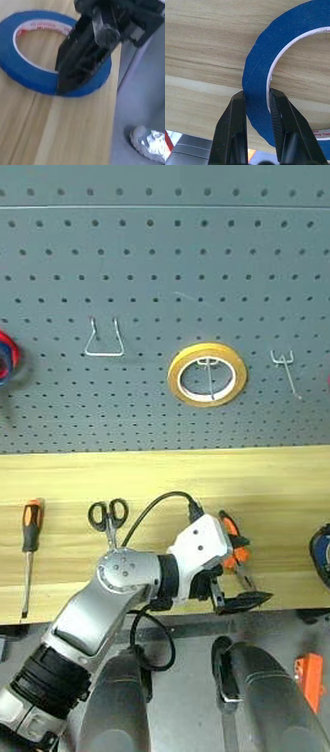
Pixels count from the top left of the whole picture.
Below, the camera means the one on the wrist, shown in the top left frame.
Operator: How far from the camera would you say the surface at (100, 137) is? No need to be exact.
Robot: 25 centimetres.
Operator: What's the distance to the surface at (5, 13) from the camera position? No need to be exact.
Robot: 34 centimetres.
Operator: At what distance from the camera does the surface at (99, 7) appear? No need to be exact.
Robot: 21 centimetres.
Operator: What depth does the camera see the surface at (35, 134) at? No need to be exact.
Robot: 23 centimetres.
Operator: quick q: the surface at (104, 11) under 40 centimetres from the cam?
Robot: Yep.
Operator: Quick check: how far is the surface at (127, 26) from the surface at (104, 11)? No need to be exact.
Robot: 2 centimetres.
